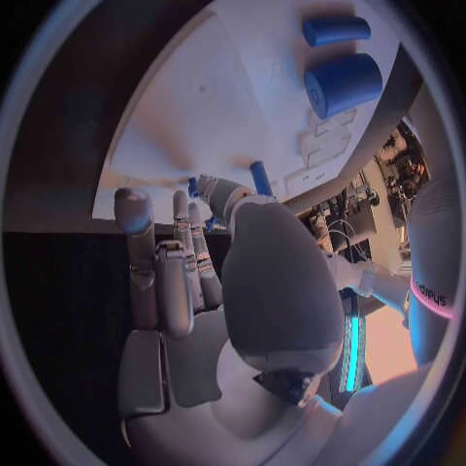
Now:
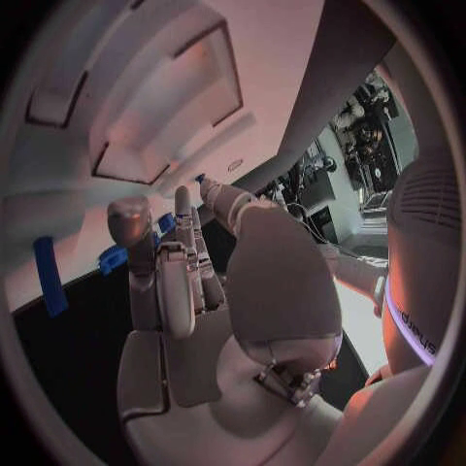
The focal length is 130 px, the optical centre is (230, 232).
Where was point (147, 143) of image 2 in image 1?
[320, 154]
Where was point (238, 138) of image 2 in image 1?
[328, 162]
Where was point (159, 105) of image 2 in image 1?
[330, 146]
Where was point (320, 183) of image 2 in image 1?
[363, 214]
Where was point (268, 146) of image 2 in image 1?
[335, 170]
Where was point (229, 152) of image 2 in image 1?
[321, 169]
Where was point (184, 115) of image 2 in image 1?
[331, 151]
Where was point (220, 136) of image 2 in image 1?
[324, 159]
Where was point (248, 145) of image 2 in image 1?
[328, 167]
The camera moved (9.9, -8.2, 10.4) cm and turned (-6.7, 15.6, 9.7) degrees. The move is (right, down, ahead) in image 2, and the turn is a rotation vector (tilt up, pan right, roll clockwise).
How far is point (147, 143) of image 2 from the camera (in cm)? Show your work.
Match in image 1: (320, 154)
Lens distortion: too large to triangulate
Depth by eye ≈ 4.5 cm
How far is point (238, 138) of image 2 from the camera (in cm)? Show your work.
Match in image 1: (328, 162)
Lens distortion: too large to triangulate
Depth by eye ≈ 11.5 cm
